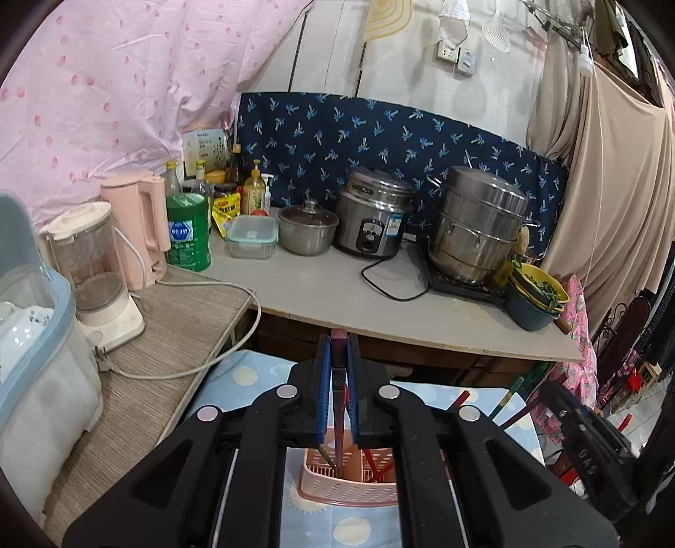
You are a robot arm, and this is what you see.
1. what's the real distance point (x=478, y=181) to point (x=283, y=154)
[m] Just the number.
0.752
2. how far away is point (x=409, y=181) from the camera in this shot
[m] Just the number.
0.939
3. Depth reading at point (x=478, y=181)? [m] Just the number.
0.589
4. Work out how far point (x=133, y=228) is from the camera's viewpoint. [m] Just the number.
0.391
5. In this image, which is closer: point (x=311, y=117) or point (x=453, y=280)?
point (x=453, y=280)
6. Quick one: point (x=283, y=154) nearer the lens than point (x=482, y=393)? Yes or no?
No
